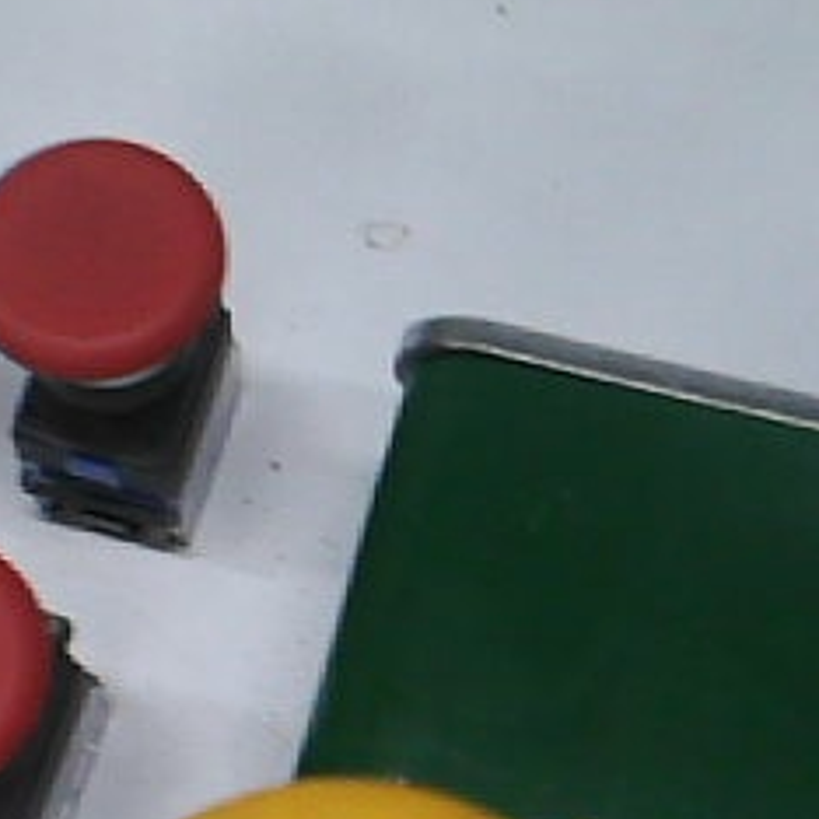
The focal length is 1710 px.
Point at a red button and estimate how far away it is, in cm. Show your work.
Position in the image: (96, 239)
Endpoints: (94, 141), (94, 379)
Size in the image = 379 - 141 = 238 px
Physical size: about 3.6 cm
Depth = focal length * physical size / size in the image = 1710 * 3.6 / 238 = 25.9 cm
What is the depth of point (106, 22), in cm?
34.2
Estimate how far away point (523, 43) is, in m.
0.341
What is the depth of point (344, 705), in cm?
23.3
